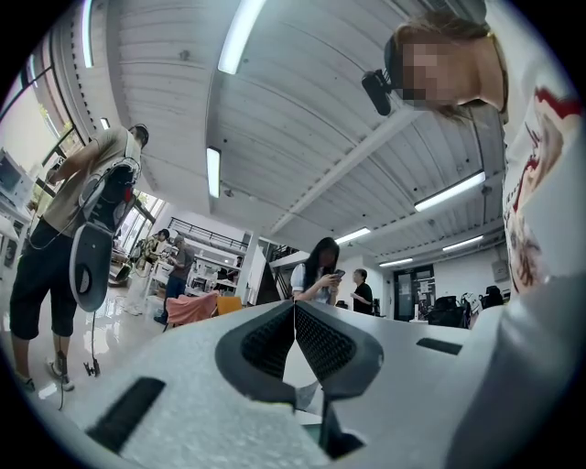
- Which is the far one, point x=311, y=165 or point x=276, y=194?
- point x=276, y=194
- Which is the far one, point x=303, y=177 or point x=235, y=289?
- point x=235, y=289
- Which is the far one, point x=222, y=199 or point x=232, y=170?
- point x=222, y=199
